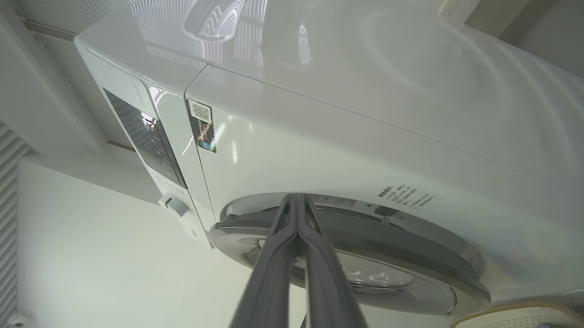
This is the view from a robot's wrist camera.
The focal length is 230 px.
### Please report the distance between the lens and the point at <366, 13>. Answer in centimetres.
29.2 centimetres

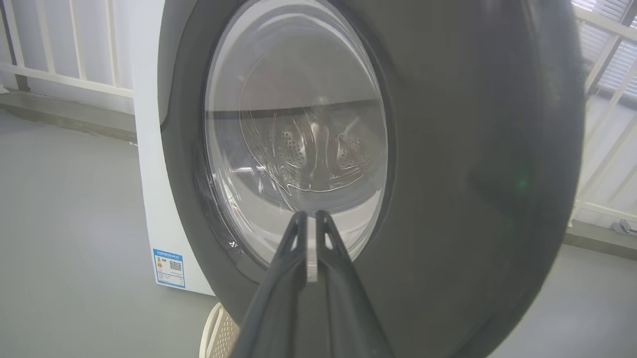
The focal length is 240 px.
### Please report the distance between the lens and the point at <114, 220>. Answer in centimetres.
75.2 centimetres

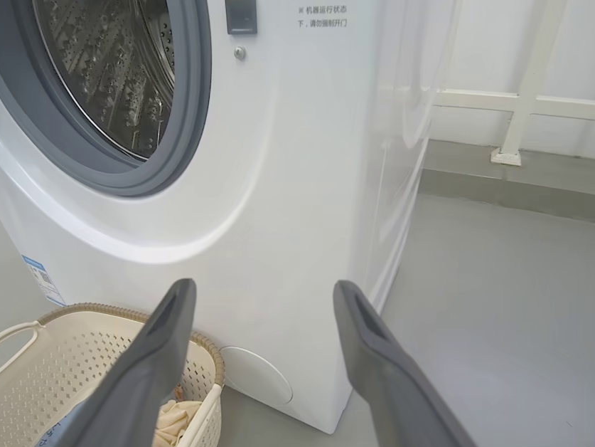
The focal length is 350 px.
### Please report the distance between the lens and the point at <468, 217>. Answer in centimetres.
93.3 centimetres

